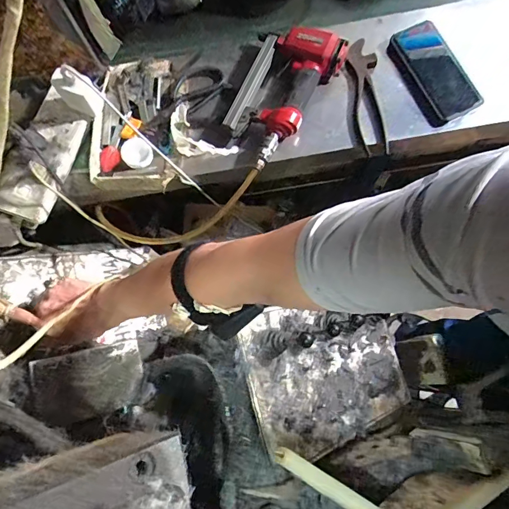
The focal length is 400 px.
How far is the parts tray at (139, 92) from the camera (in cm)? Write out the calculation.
Opposite edges: (128, 63), (133, 192)
True size across the line of sight ≈ 20.2 cm
Size in pixels = sqrt((133 - 128)^2 + (192 - 63)^2) = 129 px
Depth = focal length * true size / size in pixels = 400 * 20.2 / 129 = 62.6 cm
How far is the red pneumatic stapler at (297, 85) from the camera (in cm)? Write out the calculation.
Opposite edges: (346, 39), (256, 166)
True size across the line of sight ≈ 24.5 cm
Size in pixels = sqrt((346 - 256)^2 + (166 - 39)^2) = 156 px
Depth = focal length * true size / size in pixels = 400 * 24.5 / 156 = 62.8 cm
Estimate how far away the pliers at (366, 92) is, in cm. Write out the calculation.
Opposite edges: (357, 39), (372, 156)
True size across the line of sight ≈ 18.8 cm
Size in pixels = sqrt((372 - 357)^2 + (156 - 39)^2) = 118 px
Depth = focal length * true size / size in pixels = 400 * 18.8 / 118 = 63.7 cm
